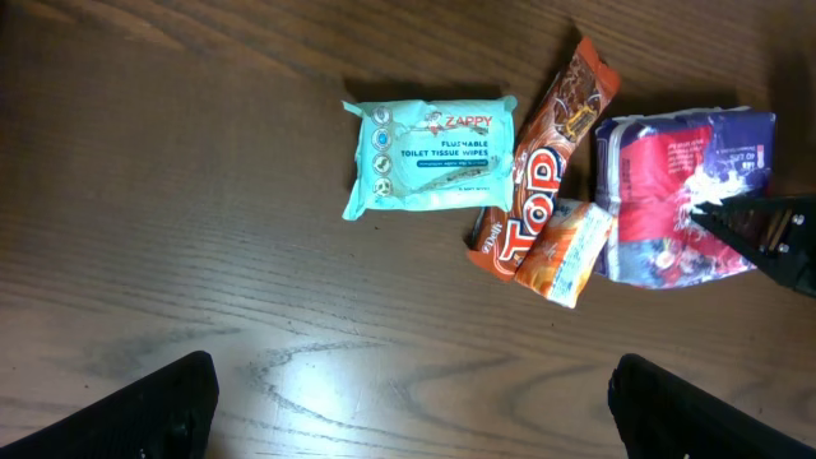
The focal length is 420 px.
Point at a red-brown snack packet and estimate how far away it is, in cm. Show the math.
Position in the image: (582, 91)
Endpoints: (485, 268), (598, 57)
Size in the image = sqrt((598 - 485)**2 + (268 - 57)**2) = 239 px
Physical size ~ 17.3 cm
Distance from the camera = focal length * physical size / size in the image = 420 * 17.3 / 239 = 30.4 cm
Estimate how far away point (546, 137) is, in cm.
29.4
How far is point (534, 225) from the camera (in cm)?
30.6
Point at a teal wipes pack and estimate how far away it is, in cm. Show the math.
Position in the image: (435, 145)
Endpoints: (356, 160), (512, 154)
Size in the image = sqrt((512 - 356)**2 + (160 - 154)**2) = 156 px
Physical size ~ 10.8 cm
Distance from the camera = focal length * physical size / size in the image = 420 * 10.8 / 156 = 29.1 cm
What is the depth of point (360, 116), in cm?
26.4
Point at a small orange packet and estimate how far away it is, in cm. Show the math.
Position in the image: (553, 272)
Endpoints: (542, 295), (589, 202)
Size in the image = sqrt((589 - 542)**2 + (295 - 202)**2) = 104 px
Physical size ~ 7.2 cm
Distance from the camera = focal length * physical size / size in the image = 420 * 7.2 / 104 = 29.1 cm
